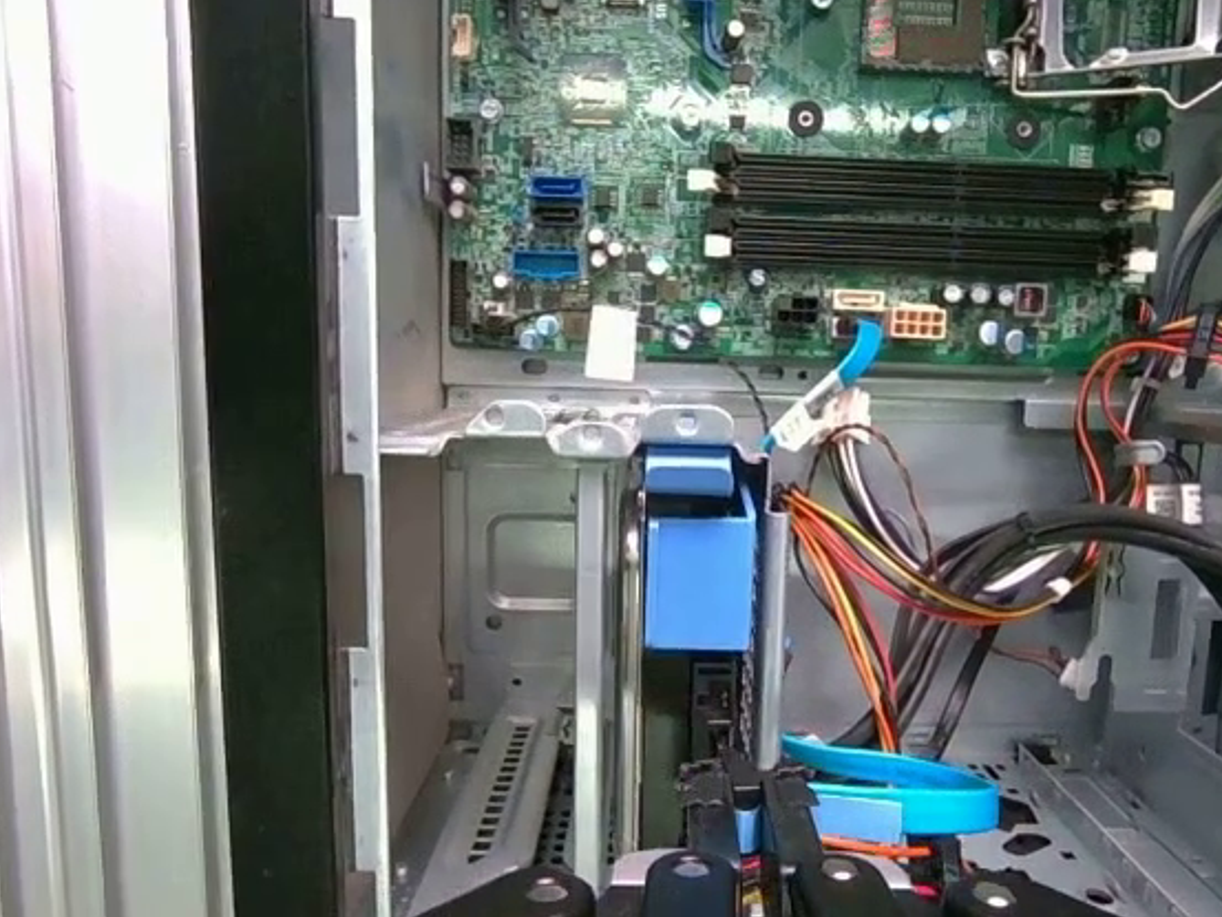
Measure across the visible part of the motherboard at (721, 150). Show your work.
True size ≈ 24.3 cm
Edges: (446, 143), (1162, 163)
Apparent size = √((1162 - 446)² + (163 - 143)²) = 716 px
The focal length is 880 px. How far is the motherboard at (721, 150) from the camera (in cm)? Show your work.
Depth = focal length × true size / apparent size = 880 × 24.3 / 716 = 29.9 cm
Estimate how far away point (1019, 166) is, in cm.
29.3
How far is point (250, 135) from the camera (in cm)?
13.9
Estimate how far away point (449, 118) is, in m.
0.28
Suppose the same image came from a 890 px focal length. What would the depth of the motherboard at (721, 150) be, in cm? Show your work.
Depth = focal length × true size / apparent size = 890 × 24.3 / 716 = 30.2 cm
